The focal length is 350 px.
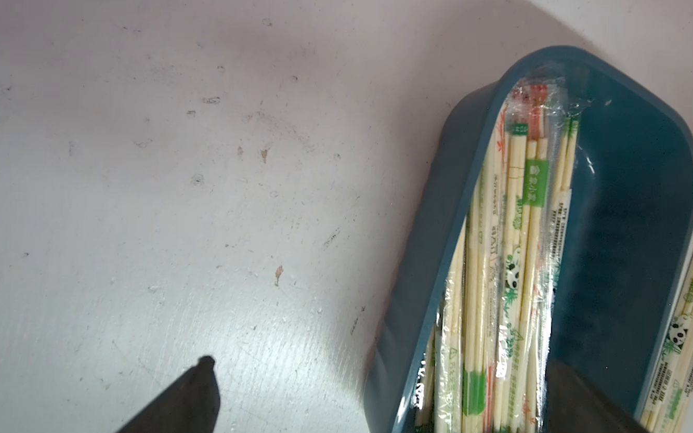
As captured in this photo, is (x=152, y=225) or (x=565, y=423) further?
(x=152, y=225)

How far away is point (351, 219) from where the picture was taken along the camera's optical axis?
0.675ft

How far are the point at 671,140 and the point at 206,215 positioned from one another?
10.68 inches

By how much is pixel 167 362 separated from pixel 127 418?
0.101 feet

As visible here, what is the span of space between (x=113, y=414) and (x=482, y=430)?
8.32 inches

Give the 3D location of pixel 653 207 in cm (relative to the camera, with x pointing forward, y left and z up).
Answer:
(21.6, -20.6, 0.6)

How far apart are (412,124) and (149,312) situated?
0.17 metres

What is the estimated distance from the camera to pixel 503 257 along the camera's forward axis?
215 millimetres

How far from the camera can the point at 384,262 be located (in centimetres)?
21.6

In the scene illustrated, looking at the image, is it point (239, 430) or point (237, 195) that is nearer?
point (237, 195)

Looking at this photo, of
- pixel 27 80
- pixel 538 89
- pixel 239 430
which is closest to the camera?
pixel 27 80

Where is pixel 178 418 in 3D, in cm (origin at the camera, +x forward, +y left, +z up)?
(8.6, 3.8, -4.3)

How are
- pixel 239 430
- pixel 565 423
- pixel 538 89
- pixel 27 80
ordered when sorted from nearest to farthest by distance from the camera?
pixel 565 423 < pixel 27 80 < pixel 538 89 < pixel 239 430

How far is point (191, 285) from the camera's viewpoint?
7.49 inches

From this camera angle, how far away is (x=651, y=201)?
0.712 ft

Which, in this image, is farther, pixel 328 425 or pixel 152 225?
pixel 328 425

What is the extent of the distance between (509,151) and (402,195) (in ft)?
0.23

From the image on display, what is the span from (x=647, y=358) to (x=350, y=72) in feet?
0.80

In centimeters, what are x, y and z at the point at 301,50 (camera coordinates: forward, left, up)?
(18.3, 2.3, 8.3)

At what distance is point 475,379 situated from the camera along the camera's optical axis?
22.1 cm

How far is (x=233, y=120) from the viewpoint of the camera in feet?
0.59

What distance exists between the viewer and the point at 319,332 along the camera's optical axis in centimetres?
21.2

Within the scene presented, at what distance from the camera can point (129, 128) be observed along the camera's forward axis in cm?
17.1
